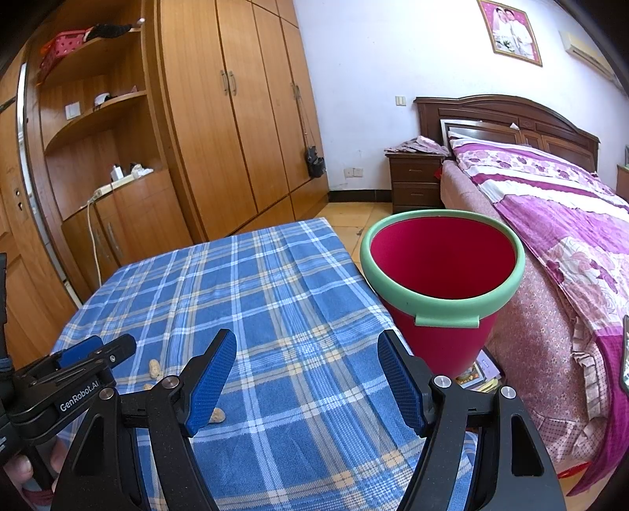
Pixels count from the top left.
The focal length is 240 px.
The camera depth at point (249, 376) is 8 inches.
Point (461, 239) is at a depth of 15 inches.
The range from the camera to point (179, 232) is 37 inches.
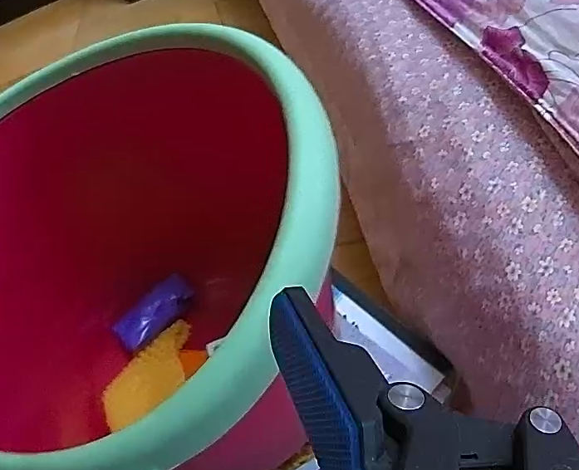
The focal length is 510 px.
The camera depth at point (110, 208) is 14 inches.
Point (31, 297) is at a depth of 13 inches.
The range from the camera to point (88, 316) is 16 inches.
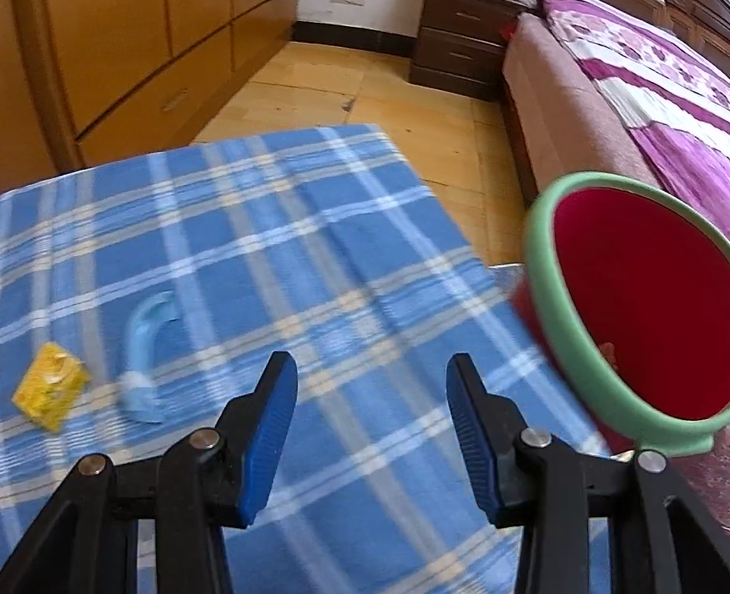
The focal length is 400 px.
The camera depth at point (103, 8) is 20 inches.
Point (298, 34) is at a depth of 70 inches.
The range from the camera to point (455, 258) is 10 inches.
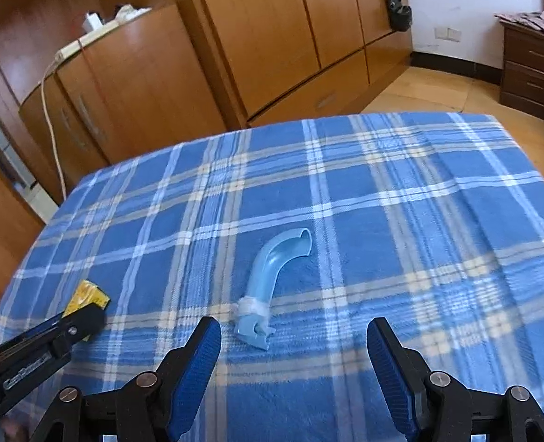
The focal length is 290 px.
The camera depth at point (115, 205) is 11 inches.
Point (473, 232) is at a depth of 6 inches.
The range from the camera to point (298, 110) is 38 inches.
